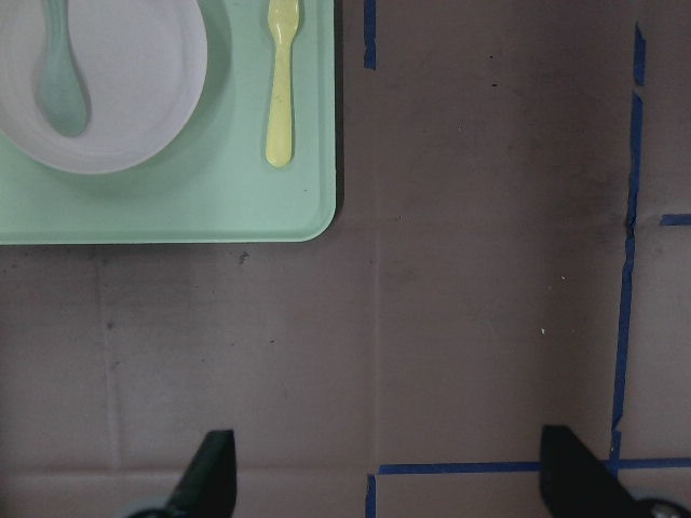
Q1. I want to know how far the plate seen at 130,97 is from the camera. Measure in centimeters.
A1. 42.9

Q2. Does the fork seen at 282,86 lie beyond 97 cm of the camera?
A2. nope

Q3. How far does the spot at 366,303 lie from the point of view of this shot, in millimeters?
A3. 457

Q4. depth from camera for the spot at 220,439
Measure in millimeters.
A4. 135

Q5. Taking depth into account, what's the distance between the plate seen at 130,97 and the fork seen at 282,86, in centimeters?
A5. 13.1

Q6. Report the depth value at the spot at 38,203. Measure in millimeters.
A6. 438

